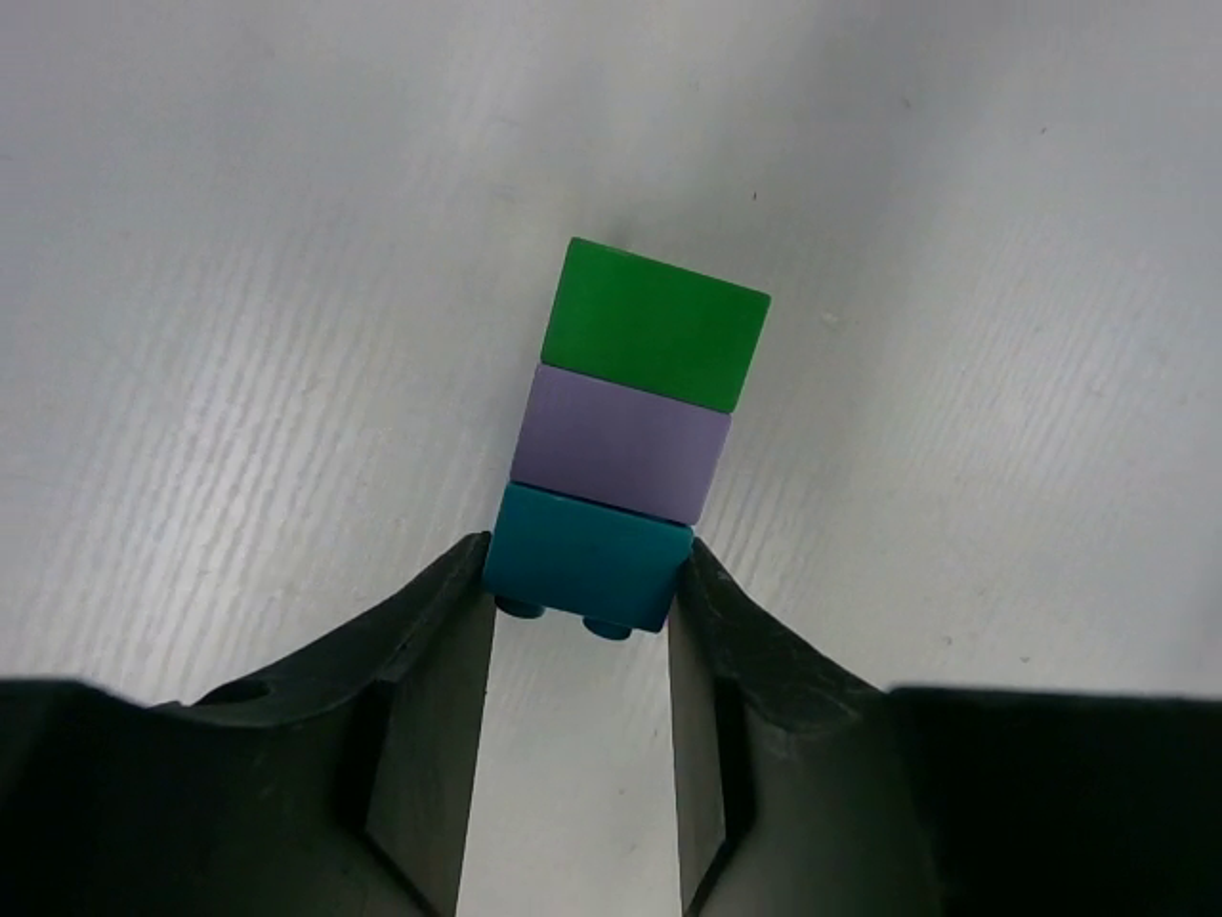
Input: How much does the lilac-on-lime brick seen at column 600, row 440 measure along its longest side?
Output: 3.1cm
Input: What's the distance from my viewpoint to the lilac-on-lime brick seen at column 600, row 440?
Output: 11.7cm
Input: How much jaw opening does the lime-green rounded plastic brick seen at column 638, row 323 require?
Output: 1.9cm
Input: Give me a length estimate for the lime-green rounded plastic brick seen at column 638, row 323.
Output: 3.1cm
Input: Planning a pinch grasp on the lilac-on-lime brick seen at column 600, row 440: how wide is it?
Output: 1.8cm
